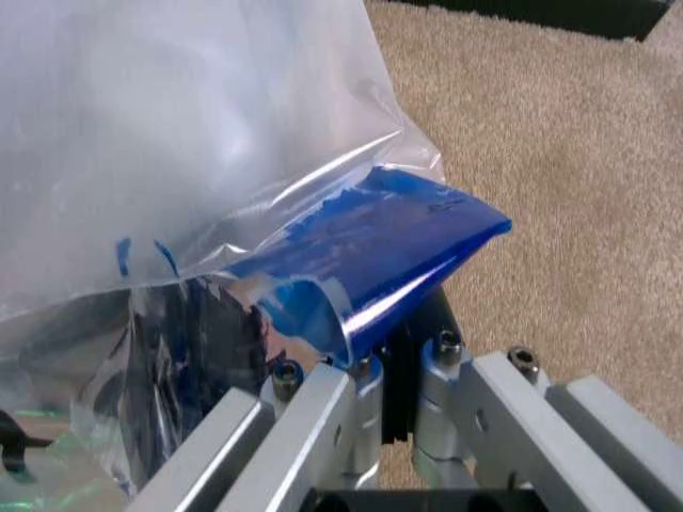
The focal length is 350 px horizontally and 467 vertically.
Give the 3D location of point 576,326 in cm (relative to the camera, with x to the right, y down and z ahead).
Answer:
(25.5, 5.5, 36.3)

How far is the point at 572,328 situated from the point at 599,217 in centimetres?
11.5

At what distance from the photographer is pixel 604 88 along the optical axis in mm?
454

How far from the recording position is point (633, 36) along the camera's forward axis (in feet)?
1.547

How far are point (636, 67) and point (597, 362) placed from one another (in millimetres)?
329

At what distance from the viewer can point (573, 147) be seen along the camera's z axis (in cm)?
42.7

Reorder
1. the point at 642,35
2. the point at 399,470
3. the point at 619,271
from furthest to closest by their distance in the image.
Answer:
1. the point at 642,35
2. the point at 619,271
3. the point at 399,470

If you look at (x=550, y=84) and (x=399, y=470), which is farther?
(x=550, y=84)

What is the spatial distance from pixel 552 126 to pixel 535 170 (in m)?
0.059

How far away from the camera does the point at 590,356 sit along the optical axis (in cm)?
35.4

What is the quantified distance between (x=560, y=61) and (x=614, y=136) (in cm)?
10.1

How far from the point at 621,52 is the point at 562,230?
0.244 metres

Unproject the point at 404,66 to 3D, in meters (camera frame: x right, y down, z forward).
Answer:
(0.088, -0.187, 0.450)

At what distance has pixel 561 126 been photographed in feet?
1.427

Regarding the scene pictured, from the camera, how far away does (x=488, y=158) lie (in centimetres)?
41.8

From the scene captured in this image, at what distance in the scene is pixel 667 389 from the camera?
0.346m

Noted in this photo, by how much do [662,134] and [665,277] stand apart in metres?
0.154

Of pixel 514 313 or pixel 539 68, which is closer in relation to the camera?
pixel 514 313

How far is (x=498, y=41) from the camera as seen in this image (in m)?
0.466

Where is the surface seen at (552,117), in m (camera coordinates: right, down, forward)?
(0.275, -0.134, 0.438)

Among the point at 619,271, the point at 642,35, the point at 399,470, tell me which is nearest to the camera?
the point at 399,470

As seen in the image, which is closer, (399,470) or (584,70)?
(399,470)

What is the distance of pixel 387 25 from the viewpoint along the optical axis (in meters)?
0.466
